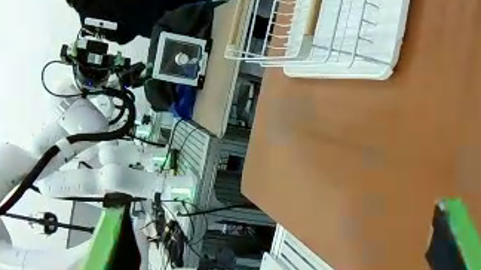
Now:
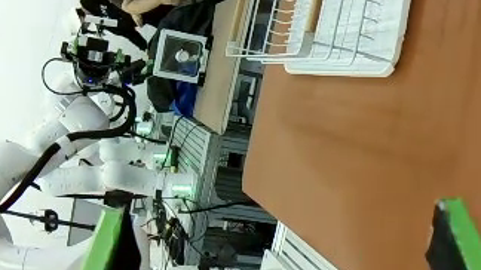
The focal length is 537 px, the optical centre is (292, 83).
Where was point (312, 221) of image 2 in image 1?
[311, 224]
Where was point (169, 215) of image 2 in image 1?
[169, 218]
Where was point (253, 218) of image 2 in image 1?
[252, 221]
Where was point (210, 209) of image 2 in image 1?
[209, 212]
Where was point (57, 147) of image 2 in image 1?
[56, 150]
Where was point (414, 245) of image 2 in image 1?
[414, 246]
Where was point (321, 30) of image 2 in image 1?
[320, 33]
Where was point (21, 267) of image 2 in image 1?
[20, 269]
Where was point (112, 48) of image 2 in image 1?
[111, 50]
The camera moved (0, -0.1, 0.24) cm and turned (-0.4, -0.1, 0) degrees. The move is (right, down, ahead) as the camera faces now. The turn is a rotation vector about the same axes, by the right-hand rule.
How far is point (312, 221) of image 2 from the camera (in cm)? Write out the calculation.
Match in image 1: (311, 224)
Lens distortion: small
Corrected for the turn = (311, 224) rotated by (0.4, 0.1, 0) degrees = (312, 220)
Disparity in y = 220 - 221 = -1 px, too small to triangulate
Depth ≈ 86.0 cm
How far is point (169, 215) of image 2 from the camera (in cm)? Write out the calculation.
Match in image 1: (169, 218)
Lens distortion: too large to triangulate
Depth ≈ 223.6 cm
